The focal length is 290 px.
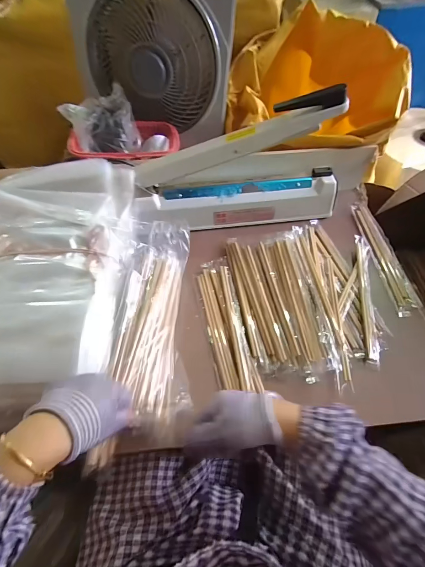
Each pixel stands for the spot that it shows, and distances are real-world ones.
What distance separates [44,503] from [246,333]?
62.4cm

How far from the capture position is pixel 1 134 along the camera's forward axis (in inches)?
37.92

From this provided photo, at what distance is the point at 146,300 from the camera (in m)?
0.457

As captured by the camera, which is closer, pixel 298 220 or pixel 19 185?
pixel 19 185

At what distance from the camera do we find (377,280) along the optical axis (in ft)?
1.804

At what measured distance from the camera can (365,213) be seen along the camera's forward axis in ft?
2.102

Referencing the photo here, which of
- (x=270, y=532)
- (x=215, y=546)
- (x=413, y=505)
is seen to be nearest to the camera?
(x=215, y=546)

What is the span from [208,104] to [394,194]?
18.27 inches

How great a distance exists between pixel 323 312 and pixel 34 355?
0.435 meters

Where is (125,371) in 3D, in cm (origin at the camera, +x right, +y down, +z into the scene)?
(-11.8, 11.9, 39.9)

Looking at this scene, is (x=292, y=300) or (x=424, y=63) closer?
(x=292, y=300)

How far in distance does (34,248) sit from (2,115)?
2.347ft

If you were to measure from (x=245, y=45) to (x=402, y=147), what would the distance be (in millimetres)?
694

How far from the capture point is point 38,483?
0.253 m

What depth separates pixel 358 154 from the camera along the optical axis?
0.621 meters

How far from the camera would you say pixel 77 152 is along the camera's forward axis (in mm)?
602

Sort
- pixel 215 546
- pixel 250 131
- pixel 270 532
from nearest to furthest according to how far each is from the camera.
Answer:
1. pixel 215 546
2. pixel 270 532
3. pixel 250 131

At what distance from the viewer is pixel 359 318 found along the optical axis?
0.504 metres

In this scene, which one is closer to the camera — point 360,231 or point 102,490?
point 102,490

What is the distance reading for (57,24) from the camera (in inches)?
28.67

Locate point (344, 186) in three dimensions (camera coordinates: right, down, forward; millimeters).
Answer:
(304, -223, 676)

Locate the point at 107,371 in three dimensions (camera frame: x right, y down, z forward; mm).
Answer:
(-139, 116, 390)

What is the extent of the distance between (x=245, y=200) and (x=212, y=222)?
3.20 inches
